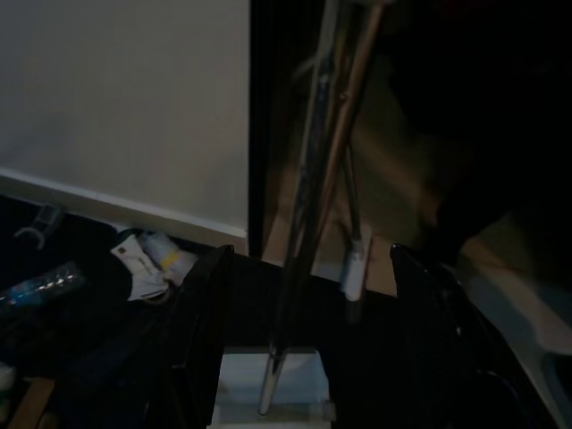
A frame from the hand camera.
Operator: I'd like to know which is nearer the camera: the spot at (184, 107) or the spot at (65, 200).
Robot: spot at (184, 107)
Operator: I'd like to know which is nearer the camera: the spot at (131, 208) or the spot at (84, 385).
Robot: spot at (84, 385)
Operator: I'd like to know which is nearer the camera: the spot at (201, 155) or the spot at (543, 257).
Robot: spot at (201, 155)
Operator: Say whether the spot at (31, 209) is located less than 200 centimeters from the camera that shot this. Write 1 for yes and 0 for no.
Robot: 1
